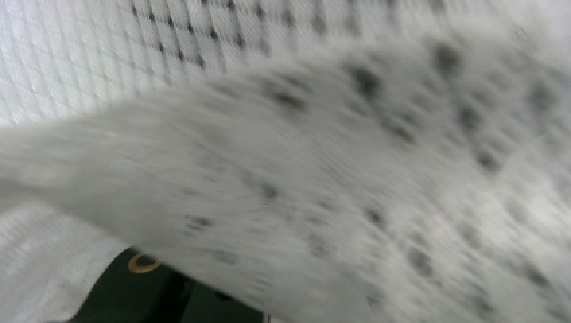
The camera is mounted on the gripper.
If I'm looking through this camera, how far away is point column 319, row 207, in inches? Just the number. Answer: 5.5
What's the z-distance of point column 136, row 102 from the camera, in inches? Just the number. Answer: 6.4
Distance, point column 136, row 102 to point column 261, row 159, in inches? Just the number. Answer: 3.1
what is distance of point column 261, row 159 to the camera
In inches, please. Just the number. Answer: 5.9
